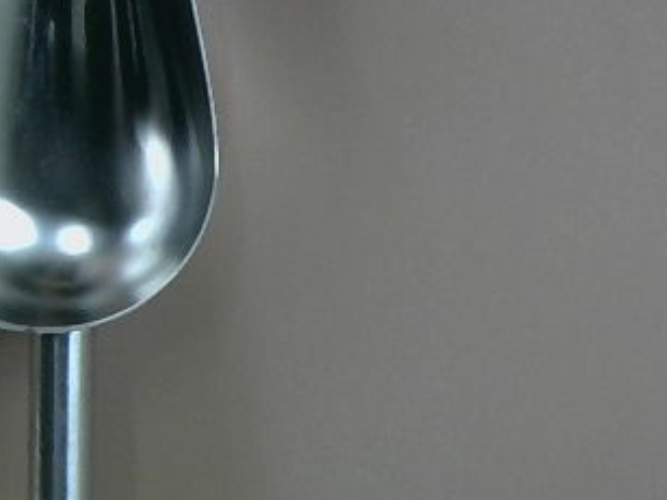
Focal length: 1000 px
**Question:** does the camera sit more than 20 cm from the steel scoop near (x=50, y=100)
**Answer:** yes

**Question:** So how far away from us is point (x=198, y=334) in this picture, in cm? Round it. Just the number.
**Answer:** 37

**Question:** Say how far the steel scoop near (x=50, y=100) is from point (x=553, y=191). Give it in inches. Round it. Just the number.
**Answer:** 7

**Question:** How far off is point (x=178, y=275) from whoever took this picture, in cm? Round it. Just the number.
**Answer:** 37

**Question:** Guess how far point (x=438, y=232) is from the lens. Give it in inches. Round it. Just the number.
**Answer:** 14

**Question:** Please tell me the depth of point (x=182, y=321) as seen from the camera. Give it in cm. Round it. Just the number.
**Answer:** 37

